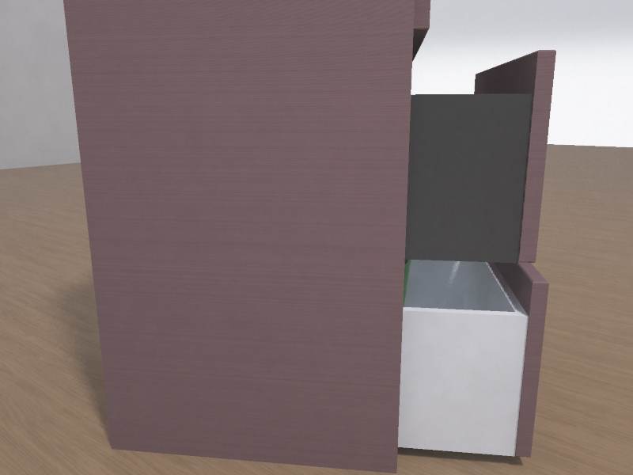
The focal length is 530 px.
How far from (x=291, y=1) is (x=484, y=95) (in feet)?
0.491

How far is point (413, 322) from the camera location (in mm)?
427

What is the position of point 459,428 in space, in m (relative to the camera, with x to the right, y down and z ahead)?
(0.118, 0.159, 0.443)

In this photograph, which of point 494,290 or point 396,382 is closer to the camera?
point 396,382

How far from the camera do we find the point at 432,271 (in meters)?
0.694

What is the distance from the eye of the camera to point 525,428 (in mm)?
433

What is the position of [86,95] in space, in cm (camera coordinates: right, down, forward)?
(-17.2, -10.6, 39.9)

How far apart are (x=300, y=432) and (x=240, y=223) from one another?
7.14 inches

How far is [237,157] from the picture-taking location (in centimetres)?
39.5

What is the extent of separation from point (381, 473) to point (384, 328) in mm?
128

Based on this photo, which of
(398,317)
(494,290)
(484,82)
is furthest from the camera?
(484,82)

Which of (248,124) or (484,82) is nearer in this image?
(248,124)

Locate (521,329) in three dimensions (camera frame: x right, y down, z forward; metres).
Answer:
(0.159, 0.072, 0.416)

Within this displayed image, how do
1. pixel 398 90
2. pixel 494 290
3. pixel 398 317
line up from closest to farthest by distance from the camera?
pixel 398 90
pixel 398 317
pixel 494 290

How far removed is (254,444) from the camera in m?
0.451

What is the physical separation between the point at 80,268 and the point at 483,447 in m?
0.810

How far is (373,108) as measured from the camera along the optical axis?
373 mm

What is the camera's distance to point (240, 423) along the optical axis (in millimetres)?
448

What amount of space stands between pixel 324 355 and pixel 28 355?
1.393ft

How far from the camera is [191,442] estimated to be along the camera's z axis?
18.09 inches

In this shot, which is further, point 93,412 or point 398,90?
point 93,412

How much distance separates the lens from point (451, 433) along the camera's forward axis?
1.462 feet

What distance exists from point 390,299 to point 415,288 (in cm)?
30.8
